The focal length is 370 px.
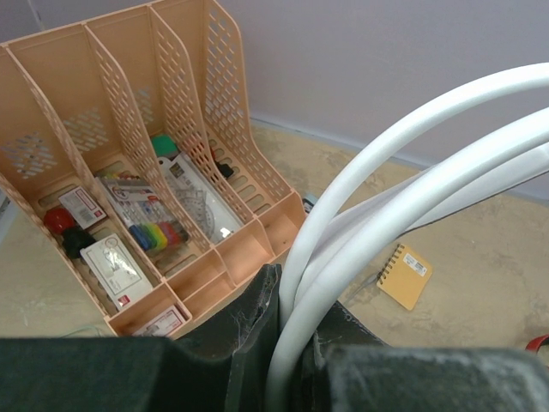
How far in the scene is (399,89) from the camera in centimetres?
64.2

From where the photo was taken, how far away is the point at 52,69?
1.505ft

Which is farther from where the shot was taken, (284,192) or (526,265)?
(526,265)

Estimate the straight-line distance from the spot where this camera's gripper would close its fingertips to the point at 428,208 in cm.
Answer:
8.2

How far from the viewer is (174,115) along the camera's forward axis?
613 mm

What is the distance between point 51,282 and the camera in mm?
572

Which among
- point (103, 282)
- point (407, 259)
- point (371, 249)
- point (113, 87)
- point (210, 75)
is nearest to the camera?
point (371, 249)

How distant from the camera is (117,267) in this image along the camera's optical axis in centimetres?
55.7

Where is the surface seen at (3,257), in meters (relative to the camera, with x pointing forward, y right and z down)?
(0.577, -0.393, 0.075)

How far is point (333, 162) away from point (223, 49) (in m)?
0.32

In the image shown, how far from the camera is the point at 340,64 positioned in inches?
24.54

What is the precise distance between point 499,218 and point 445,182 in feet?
2.81

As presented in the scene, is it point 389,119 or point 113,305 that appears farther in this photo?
point 389,119

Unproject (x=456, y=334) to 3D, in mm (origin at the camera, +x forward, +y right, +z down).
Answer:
(646, 338, 238)

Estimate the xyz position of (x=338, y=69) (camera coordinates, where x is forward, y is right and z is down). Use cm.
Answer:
(63.2, 11.2, -23.7)

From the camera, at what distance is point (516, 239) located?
765 mm

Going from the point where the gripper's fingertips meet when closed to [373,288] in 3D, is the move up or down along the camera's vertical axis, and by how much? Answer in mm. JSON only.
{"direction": "down", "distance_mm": 125}

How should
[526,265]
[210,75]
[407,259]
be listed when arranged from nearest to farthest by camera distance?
[210,75] → [407,259] → [526,265]

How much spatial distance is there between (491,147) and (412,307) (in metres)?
0.65

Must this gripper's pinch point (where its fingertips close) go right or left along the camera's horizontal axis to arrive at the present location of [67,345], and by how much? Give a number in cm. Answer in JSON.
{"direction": "left", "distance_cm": 2.7}

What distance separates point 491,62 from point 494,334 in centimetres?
49.4

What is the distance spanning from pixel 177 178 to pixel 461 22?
20.02 inches

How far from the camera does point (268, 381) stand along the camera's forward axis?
0.09 metres

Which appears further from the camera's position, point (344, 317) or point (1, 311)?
point (1, 311)

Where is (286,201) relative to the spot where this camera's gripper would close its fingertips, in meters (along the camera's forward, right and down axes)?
(0.468, 0.014, -0.034)

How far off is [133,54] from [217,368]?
0.55 meters

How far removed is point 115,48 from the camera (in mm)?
491
